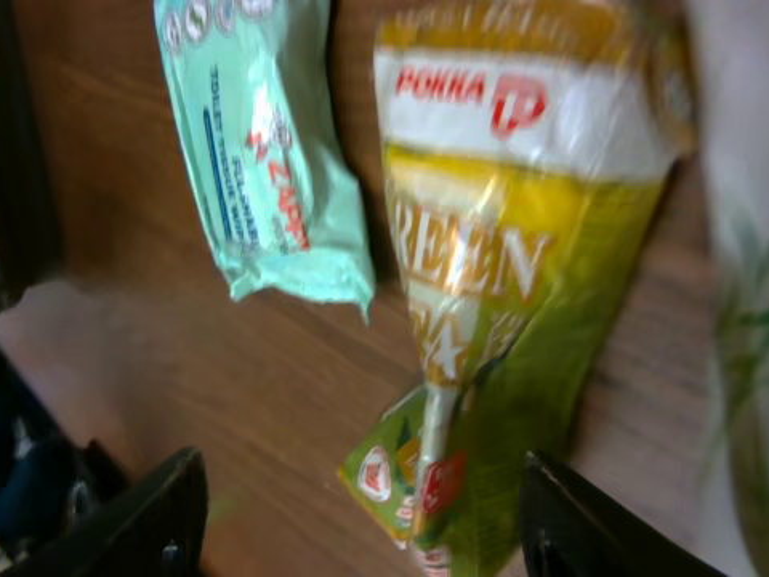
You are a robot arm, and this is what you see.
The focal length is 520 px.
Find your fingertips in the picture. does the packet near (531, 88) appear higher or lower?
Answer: The packet near (531, 88) is higher in the picture.
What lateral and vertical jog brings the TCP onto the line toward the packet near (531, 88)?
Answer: The move is 29 mm to the right and 65 mm up.
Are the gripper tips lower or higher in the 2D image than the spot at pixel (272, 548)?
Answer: In the 2D image, the gripper tips appear higher than the spot at pixel (272, 548).
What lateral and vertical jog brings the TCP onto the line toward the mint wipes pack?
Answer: The move is 27 mm to the left and 33 mm up.
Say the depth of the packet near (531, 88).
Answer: Looks like 87 mm.
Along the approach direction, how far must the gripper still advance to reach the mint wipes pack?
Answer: 88 mm along the approach axis.
